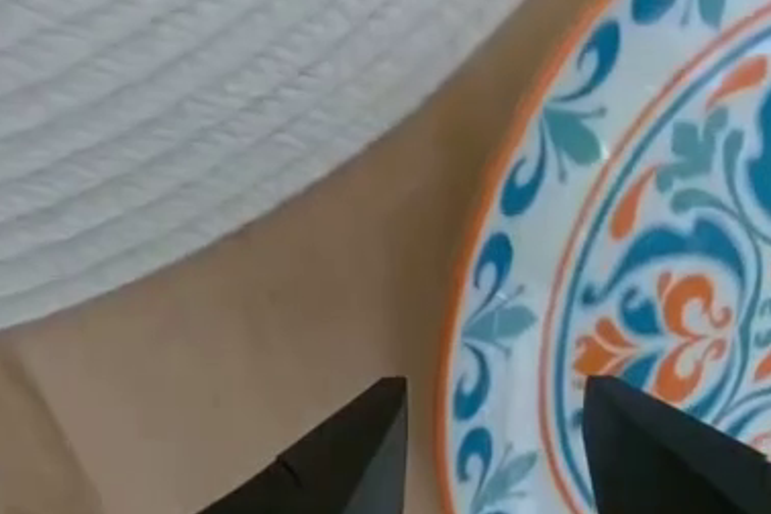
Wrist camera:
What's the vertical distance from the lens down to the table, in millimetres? Approximately 114 mm
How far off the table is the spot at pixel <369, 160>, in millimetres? Approximately 0 mm
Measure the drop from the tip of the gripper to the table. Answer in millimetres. Approximately 27 mm
